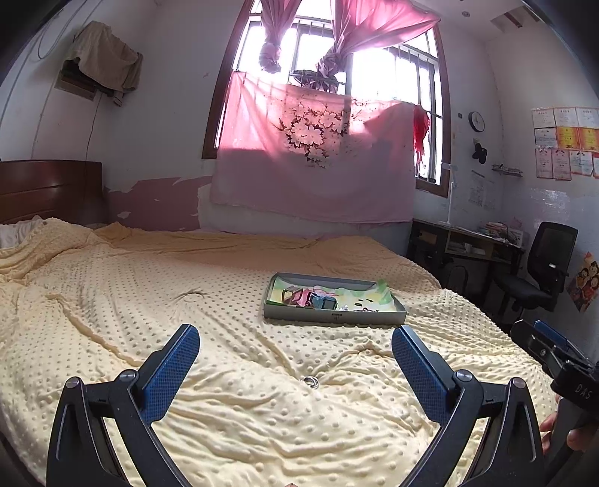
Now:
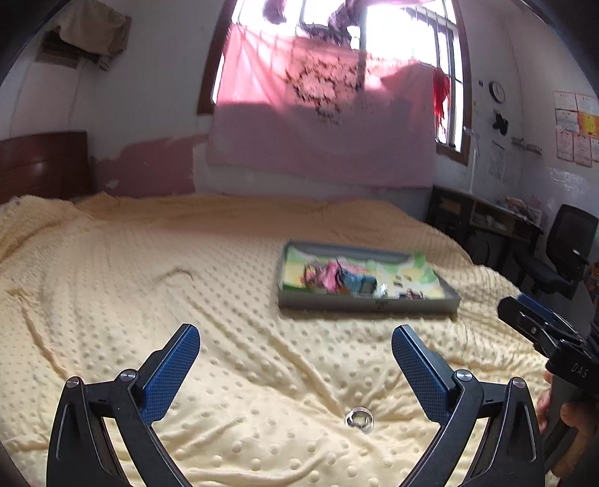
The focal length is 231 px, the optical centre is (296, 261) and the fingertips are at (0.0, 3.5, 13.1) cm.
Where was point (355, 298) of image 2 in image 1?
[317, 310]
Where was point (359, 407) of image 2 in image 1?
[309, 375]
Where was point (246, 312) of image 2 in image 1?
[241, 319]
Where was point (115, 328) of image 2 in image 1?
[153, 323]
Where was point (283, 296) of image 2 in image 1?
[266, 309]
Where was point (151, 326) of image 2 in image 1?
[176, 324]
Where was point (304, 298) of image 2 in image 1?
[280, 310]
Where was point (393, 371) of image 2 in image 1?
[336, 355]
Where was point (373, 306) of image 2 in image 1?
[331, 317]
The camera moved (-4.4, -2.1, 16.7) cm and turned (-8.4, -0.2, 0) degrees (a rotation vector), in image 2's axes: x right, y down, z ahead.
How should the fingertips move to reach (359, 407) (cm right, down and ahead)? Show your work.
In image 1: (309, 375)
Lens distortion: too large to triangulate
Estimated depth: about 20.5 cm
Right of the camera: about 6.8 cm
Down from the camera: about 15.8 cm
Offset = (right, down, depth) - fingertips = (6.8, 15.8, 20.5) - (0.0, 3.5, 13.1) = (6.8, 12.3, 7.4) cm
Between the fingers? no
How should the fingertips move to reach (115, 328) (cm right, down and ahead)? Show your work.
In image 1: (153, 323)
Lens distortion: too large to triangulate
Estimated depth: about 21.7 cm
Right of the camera: about -22.9 cm
Down from the camera: about 8.6 cm
Offset = (right, down, depth) - fingertips = (-22.9, 8.6, 21.7) - (0.0, 3.5, 13.1) = (-22.9, 5.1, 8.6) cm
Between the fingers? no
